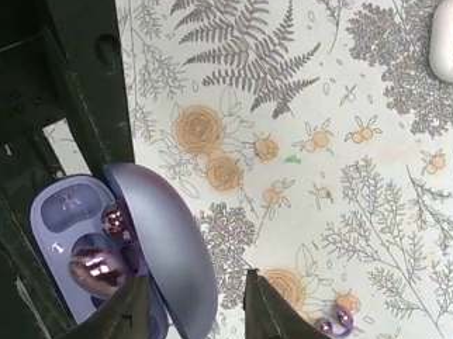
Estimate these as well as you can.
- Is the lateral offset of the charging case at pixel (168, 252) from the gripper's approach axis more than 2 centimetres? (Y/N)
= N
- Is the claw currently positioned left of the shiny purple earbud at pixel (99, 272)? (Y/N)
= N
